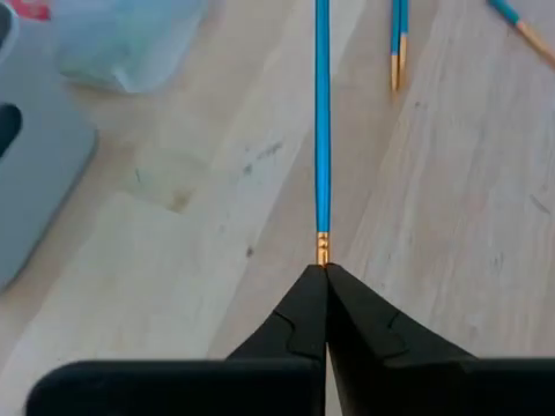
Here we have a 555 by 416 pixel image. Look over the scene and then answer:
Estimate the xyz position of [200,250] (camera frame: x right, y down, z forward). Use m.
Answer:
(-0.041, 0.023, 0.201)

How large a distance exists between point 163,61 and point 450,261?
0.686 feet

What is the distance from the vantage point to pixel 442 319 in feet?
0.58

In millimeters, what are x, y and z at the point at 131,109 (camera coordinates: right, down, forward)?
(-94, -64, 243)

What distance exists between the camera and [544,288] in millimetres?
176

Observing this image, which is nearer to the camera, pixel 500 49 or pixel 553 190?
pixel 553 190

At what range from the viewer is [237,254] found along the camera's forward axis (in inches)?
7.79

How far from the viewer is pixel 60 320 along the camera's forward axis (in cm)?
19.3

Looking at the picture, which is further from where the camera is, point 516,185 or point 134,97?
point 134,97

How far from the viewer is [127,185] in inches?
8.70

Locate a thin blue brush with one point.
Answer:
[322,116]

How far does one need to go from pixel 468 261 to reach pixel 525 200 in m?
0.05

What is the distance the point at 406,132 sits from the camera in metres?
0.22

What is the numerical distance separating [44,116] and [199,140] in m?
0.08

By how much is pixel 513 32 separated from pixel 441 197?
0.433 feet

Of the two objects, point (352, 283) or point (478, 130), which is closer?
point (352, 283)

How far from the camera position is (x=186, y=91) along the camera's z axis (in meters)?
0.24

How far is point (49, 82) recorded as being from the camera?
187mm
